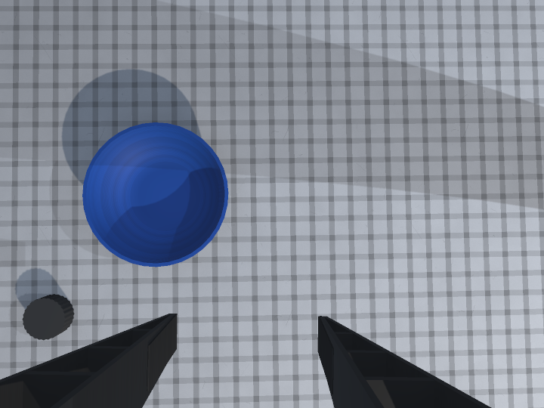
The cap at column 47, row 316 — depth?
(A) 6.5 cm
(B) 14.1 cm
(C) 30.6 cm
(D) 3.0 cm
C
Check whether the distance from the camera to the bowl at column 155, row 194 is below 40 cm.
(A) Yes
(B) No
A
So how far is the spot at column 8, row 183 from the spot at column 112, row 320?
(A) 15.8 cm
(B) 33.9 cm
(C) 7.4 cm
A
What is the distance between the camera and the spot at column 112, row 320?
(A) 21.4 cm
(B) 73.2 cm
(C) 32.3 cm
(D) 48.6 cm
C
